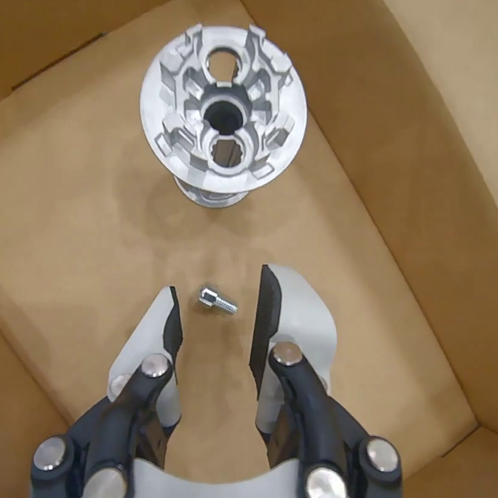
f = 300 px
Input: On screen, must the round metal hub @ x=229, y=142 move down or up to reach the small bolt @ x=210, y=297?
Output: down
Input: Is the round metal hub thinner than 0.03 meters in width? (yes/no)
Output: No
Input: The small bolt stays put; to reach it, must the round metal hub move farther from the camera or closer to it?
Output: farther
